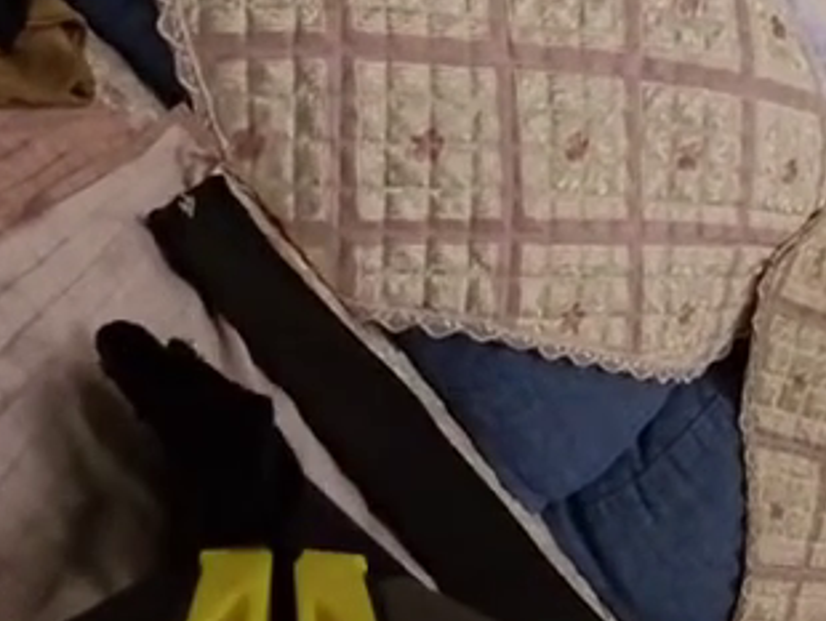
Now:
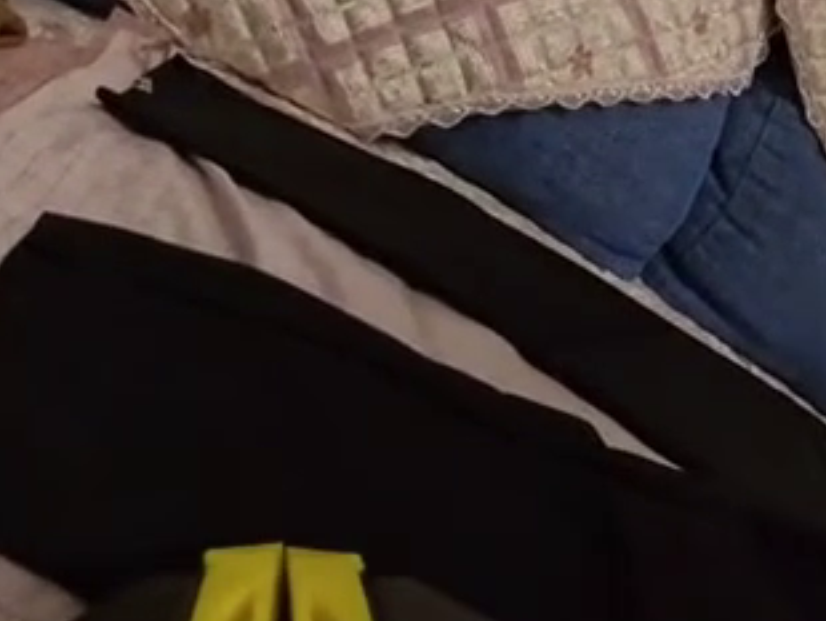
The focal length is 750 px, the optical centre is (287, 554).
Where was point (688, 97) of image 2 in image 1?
[648, 377]
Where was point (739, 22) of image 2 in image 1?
[716, 321]
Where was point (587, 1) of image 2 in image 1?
[600, 265]
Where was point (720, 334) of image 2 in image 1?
[593, 582]
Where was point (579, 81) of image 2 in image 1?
[563, 335]
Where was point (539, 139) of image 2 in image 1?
[507, 373]
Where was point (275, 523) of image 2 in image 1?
out of view
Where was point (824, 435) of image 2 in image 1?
out of view
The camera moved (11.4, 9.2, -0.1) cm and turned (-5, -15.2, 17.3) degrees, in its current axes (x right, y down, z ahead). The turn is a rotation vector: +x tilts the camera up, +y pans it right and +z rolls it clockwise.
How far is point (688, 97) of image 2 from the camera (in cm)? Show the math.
In image 1: (648, 377)
Lens distortion: too large to triangulate
Depth ≈ 81.0 cm
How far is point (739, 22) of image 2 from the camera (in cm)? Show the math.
In image 1: (716, 321)
Lens distortion: too large to triangulate
Depth ≈ 78.1 cm
